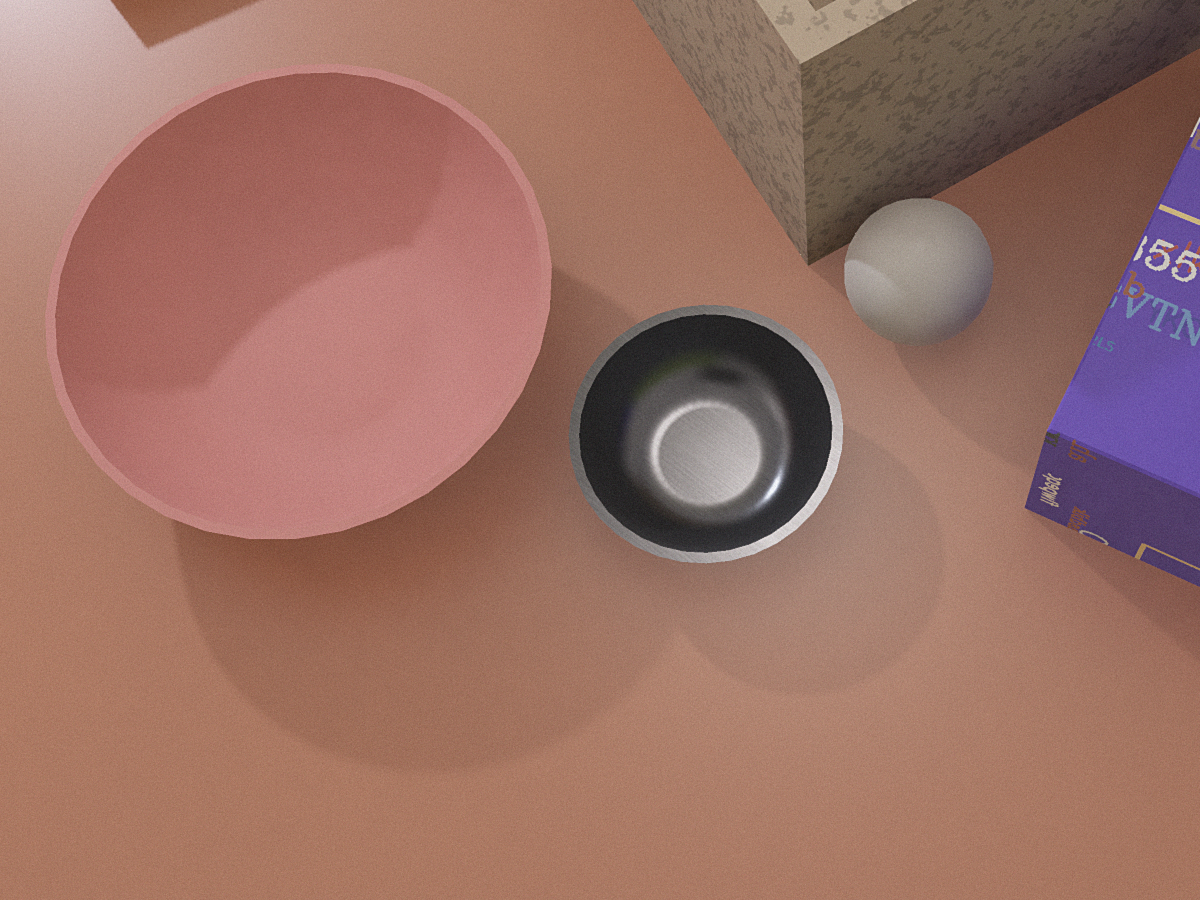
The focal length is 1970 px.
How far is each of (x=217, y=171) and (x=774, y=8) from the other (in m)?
0.200

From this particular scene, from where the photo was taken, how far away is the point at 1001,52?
53.9 centimetres

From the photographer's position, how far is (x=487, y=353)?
586 mm

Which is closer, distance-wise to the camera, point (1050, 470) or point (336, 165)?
point (1050, 470)

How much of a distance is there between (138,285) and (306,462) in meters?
0.076

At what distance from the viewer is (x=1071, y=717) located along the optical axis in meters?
0.545

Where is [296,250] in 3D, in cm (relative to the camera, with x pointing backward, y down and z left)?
(-61.6, -6.2, 9.5)

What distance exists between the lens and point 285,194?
61.5cm

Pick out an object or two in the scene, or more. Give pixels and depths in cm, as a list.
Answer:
- bowl (705,433): 58.0 cm

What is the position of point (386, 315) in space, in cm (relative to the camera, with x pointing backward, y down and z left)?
(-60.5, -4.1, 6.6)

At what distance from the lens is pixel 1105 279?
586 millimetres

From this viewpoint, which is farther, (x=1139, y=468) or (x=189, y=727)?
(x=189, y=727)

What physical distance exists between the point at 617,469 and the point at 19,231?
0.707 feet

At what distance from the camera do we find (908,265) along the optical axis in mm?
550

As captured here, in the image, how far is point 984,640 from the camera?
555mm

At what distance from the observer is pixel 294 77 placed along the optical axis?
23.35 inches

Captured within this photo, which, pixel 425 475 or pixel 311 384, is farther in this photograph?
pixel 311 384

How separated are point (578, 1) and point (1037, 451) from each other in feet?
0.687
